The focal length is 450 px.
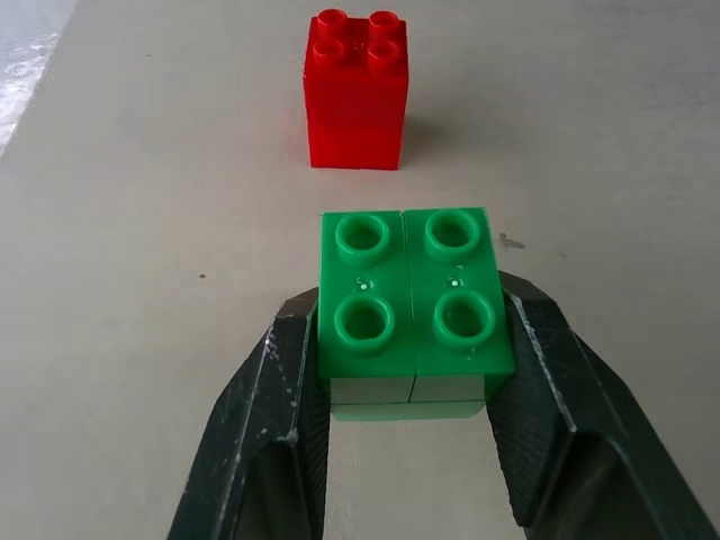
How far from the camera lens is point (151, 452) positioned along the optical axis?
4.14 inches

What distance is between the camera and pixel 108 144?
15.7 centimetres

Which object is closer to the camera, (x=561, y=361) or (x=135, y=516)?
(x=561, y=361)

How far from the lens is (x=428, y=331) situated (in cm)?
7.6

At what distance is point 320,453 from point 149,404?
0.198 ft

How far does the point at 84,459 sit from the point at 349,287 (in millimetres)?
80

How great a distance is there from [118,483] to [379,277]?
0.080 metres

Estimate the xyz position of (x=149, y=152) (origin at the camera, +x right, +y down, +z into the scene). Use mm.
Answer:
(-74, -42, 155)

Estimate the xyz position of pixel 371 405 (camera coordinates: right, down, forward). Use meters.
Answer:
(0.002, 0.026, 0.087)

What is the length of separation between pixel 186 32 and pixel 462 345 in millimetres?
191

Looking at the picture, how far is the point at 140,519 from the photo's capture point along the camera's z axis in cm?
9.8

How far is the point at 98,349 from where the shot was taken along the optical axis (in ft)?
0.390

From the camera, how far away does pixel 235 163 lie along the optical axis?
0.153 meters

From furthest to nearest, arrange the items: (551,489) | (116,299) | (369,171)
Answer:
(369,171) → (116,299) → (551,489)

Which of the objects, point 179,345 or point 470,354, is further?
point 179,345

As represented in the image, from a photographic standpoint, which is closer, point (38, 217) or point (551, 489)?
point (551, 489)

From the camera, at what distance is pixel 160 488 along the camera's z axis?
0.101 meters

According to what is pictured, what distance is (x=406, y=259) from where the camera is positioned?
8.2 cm

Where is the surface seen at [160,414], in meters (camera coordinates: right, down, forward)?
(-0.049, 0.035, 0.110)

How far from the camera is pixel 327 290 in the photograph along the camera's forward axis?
0.080m

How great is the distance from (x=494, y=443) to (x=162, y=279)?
3.92 inches

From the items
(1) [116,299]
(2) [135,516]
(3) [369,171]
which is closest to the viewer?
(2) [135,516]

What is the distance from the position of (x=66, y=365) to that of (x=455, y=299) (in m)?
0.104
